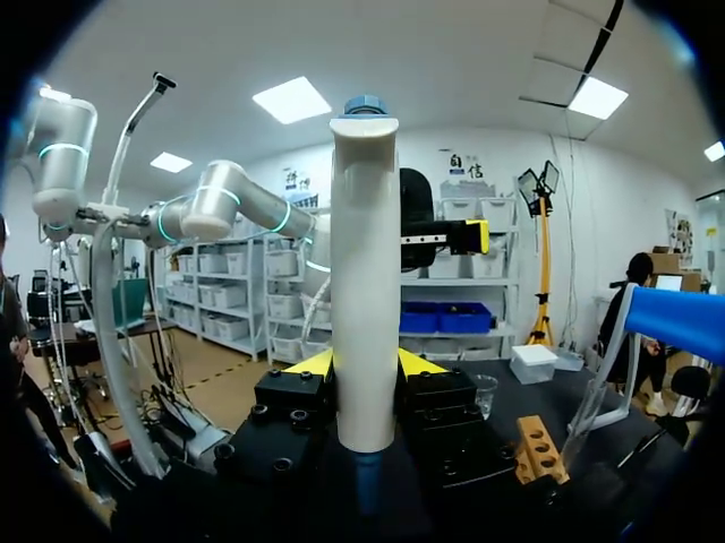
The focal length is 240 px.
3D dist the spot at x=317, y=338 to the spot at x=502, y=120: 3.00 meters.
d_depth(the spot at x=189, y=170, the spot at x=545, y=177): 1.70 meters.
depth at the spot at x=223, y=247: 2.93 meters.
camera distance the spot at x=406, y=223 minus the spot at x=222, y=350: -2.19 meters.
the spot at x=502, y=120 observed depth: 1.94 meters.
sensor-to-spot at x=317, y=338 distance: 2.19 meters.
